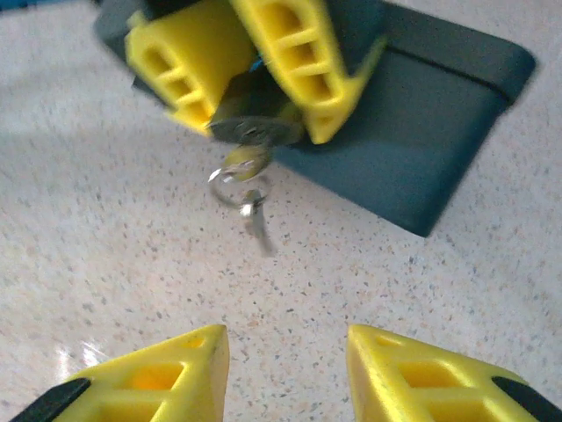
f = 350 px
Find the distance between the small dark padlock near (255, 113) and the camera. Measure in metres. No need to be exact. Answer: The small dark padlock near (255, 113) sits about 0.11 m away.
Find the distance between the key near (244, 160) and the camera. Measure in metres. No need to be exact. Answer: The key near (244, 160) sits about 0.12 m away.
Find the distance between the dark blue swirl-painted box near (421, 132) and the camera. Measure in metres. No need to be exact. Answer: The dark blue swirl-painted box near (421, 132) sits about 0.13 m away.
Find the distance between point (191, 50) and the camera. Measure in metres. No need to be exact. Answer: Point (191, 50) sits about 0.11 m away.
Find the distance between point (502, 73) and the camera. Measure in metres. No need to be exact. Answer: Point (502, 73) sits about 0.11 m away.
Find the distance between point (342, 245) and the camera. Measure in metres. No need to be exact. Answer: Point (342, 245) sits about 0.24 m away.
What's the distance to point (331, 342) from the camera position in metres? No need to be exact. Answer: Approximately 0.21 m.
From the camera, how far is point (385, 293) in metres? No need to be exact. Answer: That's 0.23 m.
